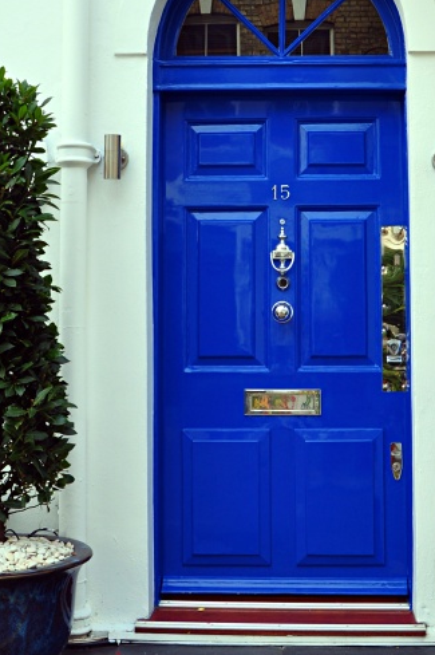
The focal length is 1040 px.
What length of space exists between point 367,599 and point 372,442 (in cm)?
72

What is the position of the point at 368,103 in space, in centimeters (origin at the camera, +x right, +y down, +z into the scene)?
(73, -108, 493)

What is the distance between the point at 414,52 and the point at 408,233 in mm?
833

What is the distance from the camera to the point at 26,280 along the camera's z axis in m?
4.30

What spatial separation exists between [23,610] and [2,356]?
0.97 meters

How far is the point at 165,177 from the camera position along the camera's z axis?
5021 mm

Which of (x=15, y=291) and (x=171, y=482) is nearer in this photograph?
(x=15, y=291)

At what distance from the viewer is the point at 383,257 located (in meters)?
4.91

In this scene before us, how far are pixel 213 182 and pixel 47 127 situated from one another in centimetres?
95

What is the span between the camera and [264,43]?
196 inches

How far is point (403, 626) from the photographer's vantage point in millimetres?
4727

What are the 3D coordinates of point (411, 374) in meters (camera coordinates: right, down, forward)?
(0.88, 0.21, 4.74)

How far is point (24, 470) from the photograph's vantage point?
4.29 meters

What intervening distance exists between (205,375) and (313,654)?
1.32 m

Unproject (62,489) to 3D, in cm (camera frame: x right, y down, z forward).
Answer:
(-65, 68, 453)

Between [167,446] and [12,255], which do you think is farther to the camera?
[167,446]

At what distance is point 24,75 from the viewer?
4.86 meters

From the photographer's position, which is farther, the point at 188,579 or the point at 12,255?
the point at 188,579

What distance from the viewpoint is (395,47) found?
4.92m

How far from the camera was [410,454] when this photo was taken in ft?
16.2

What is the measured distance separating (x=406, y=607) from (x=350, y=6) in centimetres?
286
